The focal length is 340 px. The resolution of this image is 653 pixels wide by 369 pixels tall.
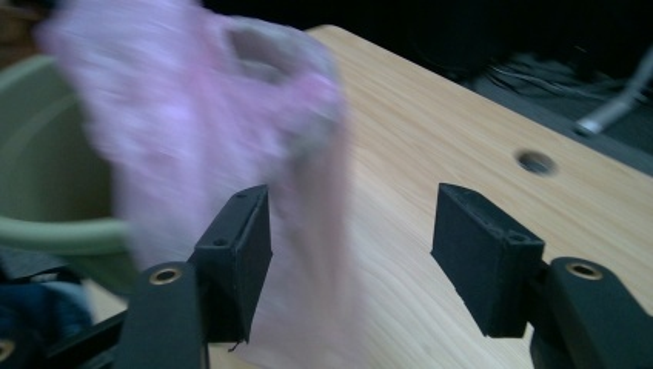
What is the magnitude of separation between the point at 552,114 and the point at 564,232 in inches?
63.02

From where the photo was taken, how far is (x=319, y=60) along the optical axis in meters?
0.215

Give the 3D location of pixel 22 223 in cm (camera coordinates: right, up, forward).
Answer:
(-11.9, -1.6, 13.0)

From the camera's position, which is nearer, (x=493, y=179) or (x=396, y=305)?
(x=396, y=305)

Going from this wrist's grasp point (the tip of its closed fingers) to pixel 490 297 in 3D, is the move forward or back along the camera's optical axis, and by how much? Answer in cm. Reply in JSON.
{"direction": "back", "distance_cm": 3.8}

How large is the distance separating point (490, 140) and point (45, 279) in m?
0.601

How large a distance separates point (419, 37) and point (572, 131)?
853mm

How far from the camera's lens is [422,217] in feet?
1.242

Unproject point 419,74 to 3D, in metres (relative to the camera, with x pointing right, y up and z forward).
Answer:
(0.171, 0.201, 0.611)

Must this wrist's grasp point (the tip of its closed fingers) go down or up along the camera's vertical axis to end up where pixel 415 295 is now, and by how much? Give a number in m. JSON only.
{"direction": "down", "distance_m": 0.099}

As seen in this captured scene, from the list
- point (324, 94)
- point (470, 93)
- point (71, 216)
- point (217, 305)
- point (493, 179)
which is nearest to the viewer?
point (217, 305)

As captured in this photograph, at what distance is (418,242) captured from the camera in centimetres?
35.5

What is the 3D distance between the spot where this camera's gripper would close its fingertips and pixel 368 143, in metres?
0.369

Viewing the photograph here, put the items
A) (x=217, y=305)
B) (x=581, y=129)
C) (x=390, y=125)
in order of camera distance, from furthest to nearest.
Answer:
(x=581, y=129) > (x=390, y=125) > (x=217, y=305)

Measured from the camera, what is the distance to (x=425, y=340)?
28.6cm

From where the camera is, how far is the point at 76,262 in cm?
14.9

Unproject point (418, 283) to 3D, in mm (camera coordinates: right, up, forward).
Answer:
(89, -96, 322)

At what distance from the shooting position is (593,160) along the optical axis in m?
0.443

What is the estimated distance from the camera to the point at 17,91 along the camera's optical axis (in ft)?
0.699

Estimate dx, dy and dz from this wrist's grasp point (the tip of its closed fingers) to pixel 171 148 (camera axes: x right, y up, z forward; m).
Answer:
(-0.075, 0.022, 0.031)

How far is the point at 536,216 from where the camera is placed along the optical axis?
0.378 metres

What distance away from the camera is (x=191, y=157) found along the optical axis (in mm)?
143

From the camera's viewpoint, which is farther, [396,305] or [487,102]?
[487,102]

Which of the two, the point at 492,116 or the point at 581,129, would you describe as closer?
the point at 492,116

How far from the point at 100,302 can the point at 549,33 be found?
245.4 centimetres

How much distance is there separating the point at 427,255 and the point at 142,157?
28.5 cm

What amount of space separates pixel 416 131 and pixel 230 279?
459 millimetres
